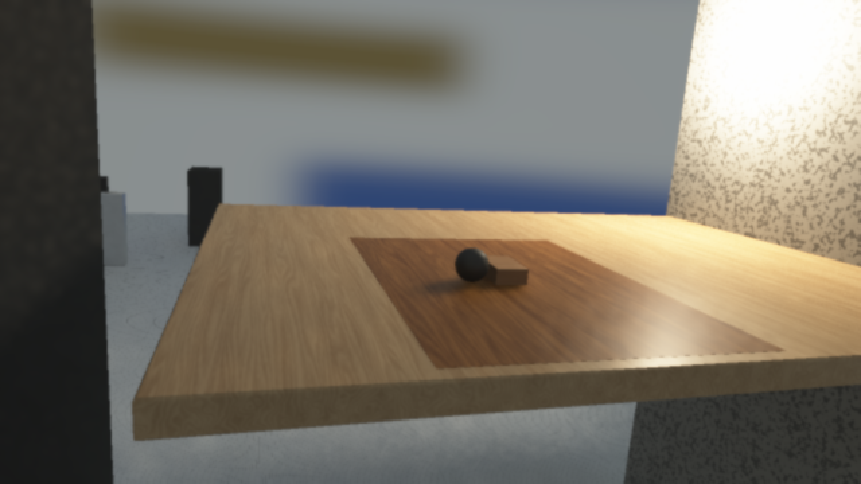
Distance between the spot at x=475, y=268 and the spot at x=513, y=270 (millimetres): 48
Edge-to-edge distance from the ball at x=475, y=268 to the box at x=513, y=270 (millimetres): 5
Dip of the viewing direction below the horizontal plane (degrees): 12
